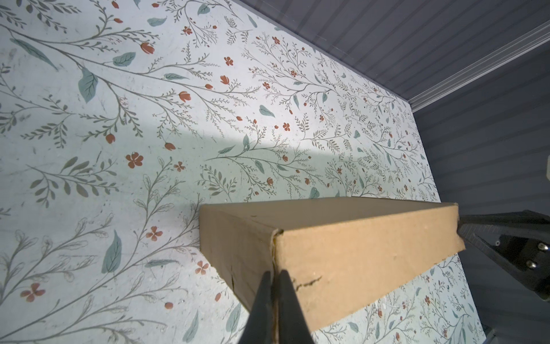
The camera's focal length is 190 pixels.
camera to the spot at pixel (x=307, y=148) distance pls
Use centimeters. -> 37 centimeters.
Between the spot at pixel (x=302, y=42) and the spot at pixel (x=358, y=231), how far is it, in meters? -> 0.47 meters.
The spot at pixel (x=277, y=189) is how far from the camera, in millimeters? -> 306 millimeters.
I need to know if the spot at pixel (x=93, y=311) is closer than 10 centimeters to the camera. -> No.
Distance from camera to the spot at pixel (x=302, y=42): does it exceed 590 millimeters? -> No.
